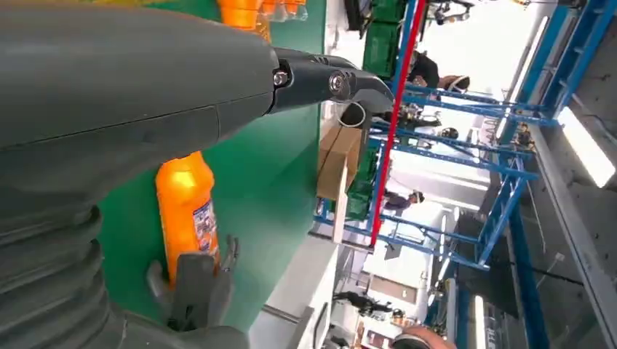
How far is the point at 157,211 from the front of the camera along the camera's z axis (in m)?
0.452

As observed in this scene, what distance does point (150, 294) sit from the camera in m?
0.464

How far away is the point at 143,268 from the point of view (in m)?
0.453

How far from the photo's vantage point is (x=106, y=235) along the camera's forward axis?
380 mm

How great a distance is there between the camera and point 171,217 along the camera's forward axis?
1.371 ft

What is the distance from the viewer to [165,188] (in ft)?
1.315

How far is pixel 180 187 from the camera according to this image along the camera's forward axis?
1.324ft
